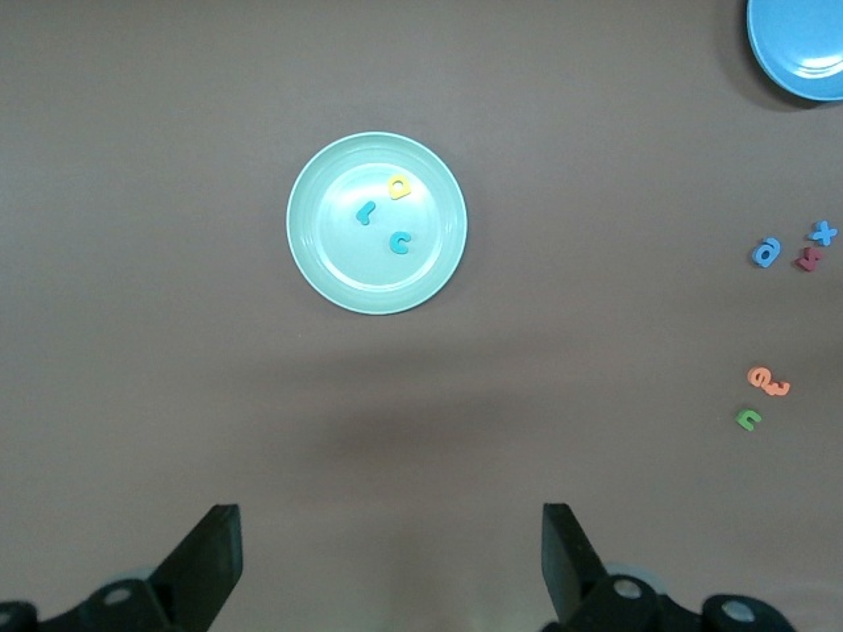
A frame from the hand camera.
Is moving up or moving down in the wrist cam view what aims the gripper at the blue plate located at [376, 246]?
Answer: Up
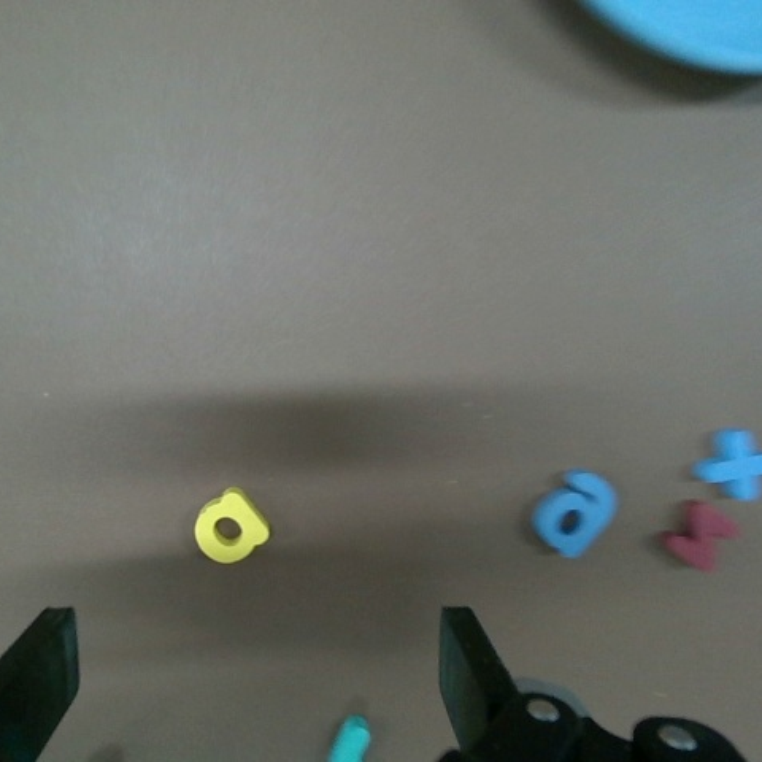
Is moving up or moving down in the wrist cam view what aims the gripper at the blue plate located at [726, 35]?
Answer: Up
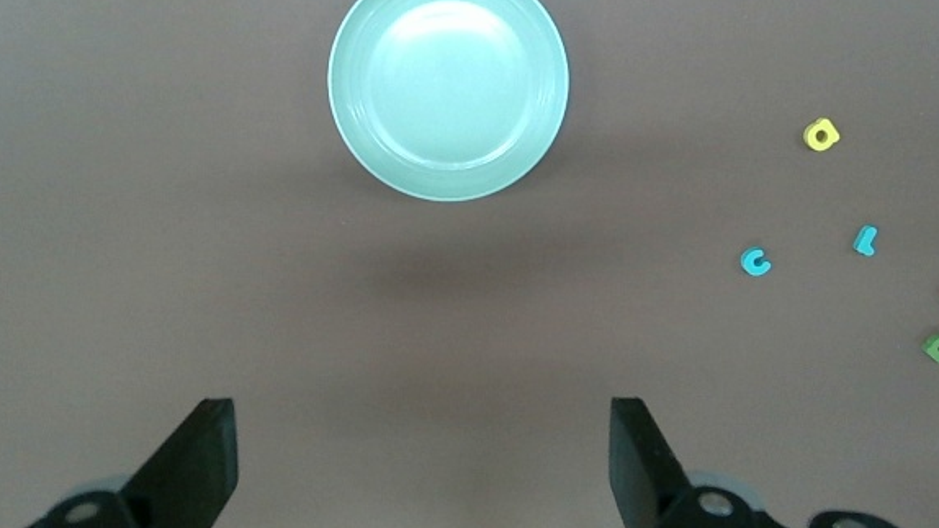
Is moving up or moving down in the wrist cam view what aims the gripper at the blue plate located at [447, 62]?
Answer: Up
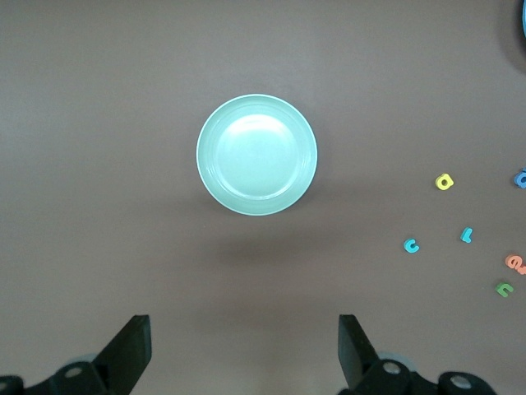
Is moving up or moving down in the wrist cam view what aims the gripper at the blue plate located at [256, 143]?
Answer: Up
